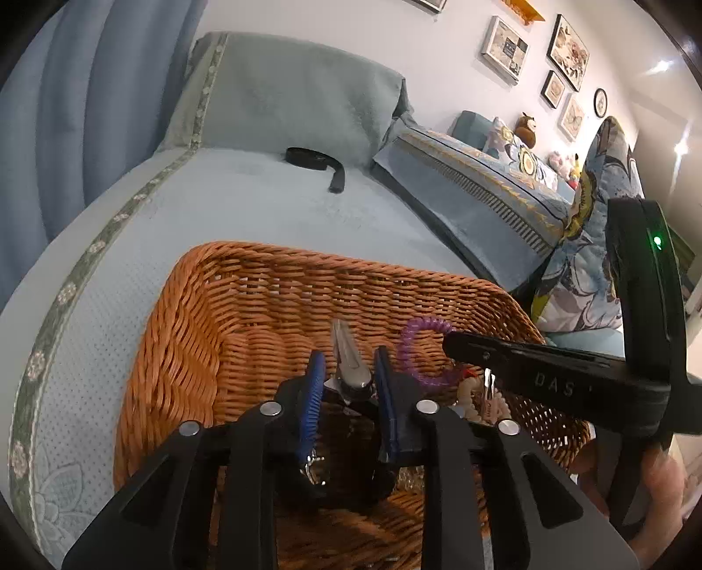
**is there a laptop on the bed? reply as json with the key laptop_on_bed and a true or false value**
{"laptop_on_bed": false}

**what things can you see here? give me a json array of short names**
["wicker basket", "purple coil hair tie", "metal clip", "black strap", "bed cover", "pillows", "framed pictures", "stuffed toys", "black gripper", "hand"]

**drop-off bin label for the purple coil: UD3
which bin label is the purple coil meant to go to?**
the purple coil should go to the bin labelled UD3.

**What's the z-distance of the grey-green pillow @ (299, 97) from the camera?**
From the lens, the grey-green pillow @ (299, 97) is about 28.5 inches away.

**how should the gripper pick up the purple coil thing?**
pinch it gently by one side of the ring and lift it straight up so it doesn't snag on the things around it.

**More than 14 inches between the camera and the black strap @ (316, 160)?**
yes

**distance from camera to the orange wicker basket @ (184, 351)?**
The orange wicker basket @ (184, 351) appears at a camera distance of 4.8 inches.

